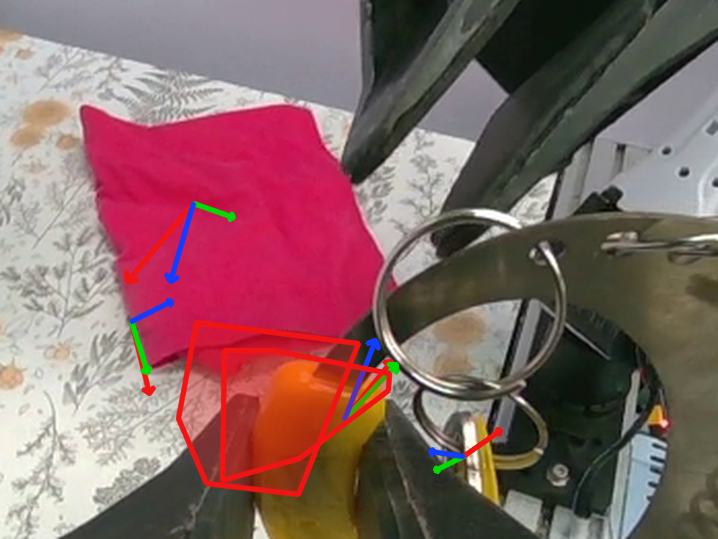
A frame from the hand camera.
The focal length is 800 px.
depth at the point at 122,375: 0.544 m
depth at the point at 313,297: 0.576 m
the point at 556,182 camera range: 0.735 m
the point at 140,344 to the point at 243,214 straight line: 0.134 m
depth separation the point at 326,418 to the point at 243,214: 0.520 m
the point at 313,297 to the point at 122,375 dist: 0.145 m
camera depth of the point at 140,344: 0.565 m
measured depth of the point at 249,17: 0.825 m
